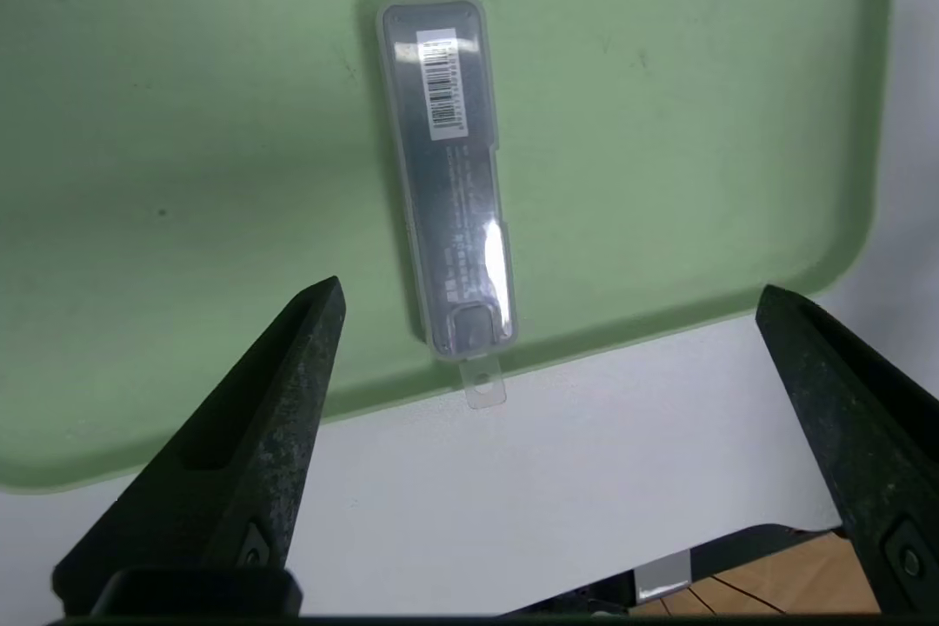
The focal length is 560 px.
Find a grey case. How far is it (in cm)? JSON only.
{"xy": [451, 182], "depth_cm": 19.7}
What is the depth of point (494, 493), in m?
0.27
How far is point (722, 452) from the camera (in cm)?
29.9
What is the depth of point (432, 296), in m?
0.21
